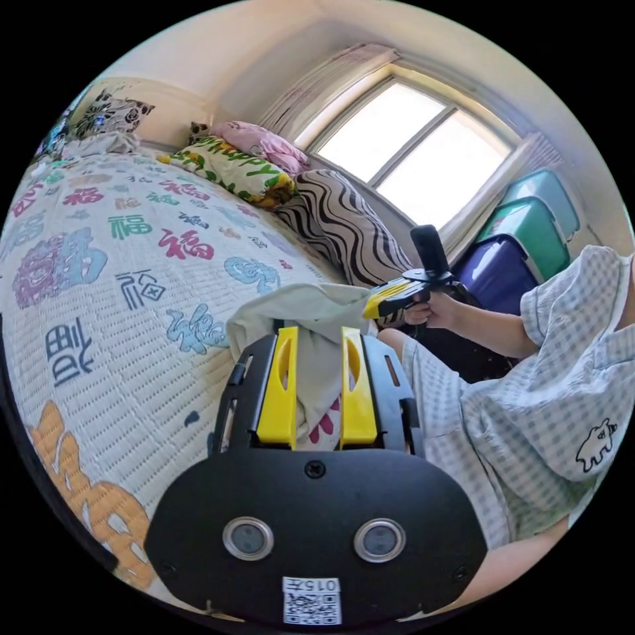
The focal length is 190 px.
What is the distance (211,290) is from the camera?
253 millimetres

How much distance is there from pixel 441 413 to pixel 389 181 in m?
1.602

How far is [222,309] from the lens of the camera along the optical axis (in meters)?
0.250

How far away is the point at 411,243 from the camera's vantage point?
3.468 ft

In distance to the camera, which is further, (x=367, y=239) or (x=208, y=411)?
(x=367, y=239)

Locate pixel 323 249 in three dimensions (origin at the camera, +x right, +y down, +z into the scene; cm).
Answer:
(1.8, -41.1, 97.4)

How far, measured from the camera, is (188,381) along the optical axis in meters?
0.153

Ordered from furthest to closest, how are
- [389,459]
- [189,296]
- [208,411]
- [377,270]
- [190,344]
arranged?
[377,270] > [189,296] > [190,344] > [208,411] > [389,459]

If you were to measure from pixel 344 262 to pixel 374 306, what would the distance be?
0.592 metres

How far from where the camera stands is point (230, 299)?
0.272 metres

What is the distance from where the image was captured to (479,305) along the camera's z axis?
58.5 cm

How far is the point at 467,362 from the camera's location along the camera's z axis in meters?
0.620

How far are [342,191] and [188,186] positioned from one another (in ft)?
2.337

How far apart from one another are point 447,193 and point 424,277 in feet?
4.713

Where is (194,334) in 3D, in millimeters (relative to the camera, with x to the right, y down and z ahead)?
(-150, 12, 191)

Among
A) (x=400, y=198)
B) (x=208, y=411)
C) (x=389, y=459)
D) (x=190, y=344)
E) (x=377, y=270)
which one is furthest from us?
(x=400, y=198)

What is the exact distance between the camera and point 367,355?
9.6 centimetres

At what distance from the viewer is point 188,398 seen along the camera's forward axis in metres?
0.142

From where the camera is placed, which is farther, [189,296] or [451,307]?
[451,307]

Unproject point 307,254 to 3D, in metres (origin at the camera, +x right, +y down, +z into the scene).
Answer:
(-0.055, -0.308, 0.781)

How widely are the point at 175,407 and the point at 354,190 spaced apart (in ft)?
3.743

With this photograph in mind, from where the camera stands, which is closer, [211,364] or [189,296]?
[211,364]

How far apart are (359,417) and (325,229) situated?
0.876 metres
